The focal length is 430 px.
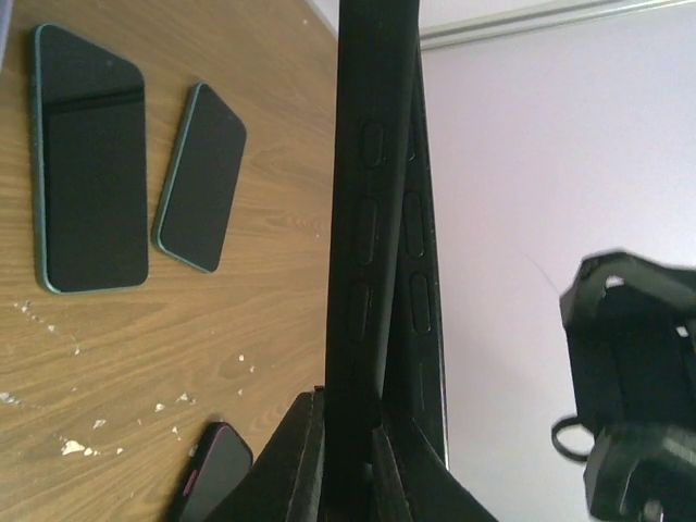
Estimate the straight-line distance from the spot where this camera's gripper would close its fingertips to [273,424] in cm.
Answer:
39.5

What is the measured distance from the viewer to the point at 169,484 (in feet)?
1.022

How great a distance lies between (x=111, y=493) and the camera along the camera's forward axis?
0.265 m

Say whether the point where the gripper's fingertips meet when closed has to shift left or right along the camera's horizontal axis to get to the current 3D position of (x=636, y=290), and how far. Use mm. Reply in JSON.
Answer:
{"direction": "right", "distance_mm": 136}

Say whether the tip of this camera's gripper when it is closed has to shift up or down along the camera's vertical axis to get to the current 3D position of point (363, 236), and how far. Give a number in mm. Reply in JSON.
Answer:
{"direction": "up", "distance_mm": 39}

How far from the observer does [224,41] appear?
386 millimetres

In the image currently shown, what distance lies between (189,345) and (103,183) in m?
0.140

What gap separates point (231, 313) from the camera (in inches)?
15.29

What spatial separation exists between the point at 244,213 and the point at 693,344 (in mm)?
348

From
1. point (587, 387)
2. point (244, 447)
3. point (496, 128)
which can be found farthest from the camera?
point (496, 128)

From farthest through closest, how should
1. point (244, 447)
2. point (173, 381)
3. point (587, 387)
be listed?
point (244, 447) → point (173, 381) → point (587, 387)

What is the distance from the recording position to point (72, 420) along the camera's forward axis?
242 millimetres

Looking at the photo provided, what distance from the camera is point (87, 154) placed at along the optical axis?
0.246 m

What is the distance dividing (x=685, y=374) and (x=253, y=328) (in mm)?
338

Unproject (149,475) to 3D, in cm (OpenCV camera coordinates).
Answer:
(-13.7, 14.6, 29.4)

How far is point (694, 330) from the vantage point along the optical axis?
7.83 inches

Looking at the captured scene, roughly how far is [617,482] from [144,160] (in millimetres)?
308

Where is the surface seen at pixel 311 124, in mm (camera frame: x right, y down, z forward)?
(-46, -187, 566)

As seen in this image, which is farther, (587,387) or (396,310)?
(587,387)

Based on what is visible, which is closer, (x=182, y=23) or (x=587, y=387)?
(x=587, y=387)

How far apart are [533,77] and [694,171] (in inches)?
10.70

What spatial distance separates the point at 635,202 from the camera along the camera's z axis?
2.101ft

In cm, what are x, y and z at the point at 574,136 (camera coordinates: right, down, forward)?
(35.9, -20.3, 66.5)

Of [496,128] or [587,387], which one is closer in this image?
[587,387]

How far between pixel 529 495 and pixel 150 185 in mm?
754

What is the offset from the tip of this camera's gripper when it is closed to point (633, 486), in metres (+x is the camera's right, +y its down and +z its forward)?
(0.114, 0.054, 0.073)

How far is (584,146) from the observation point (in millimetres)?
661
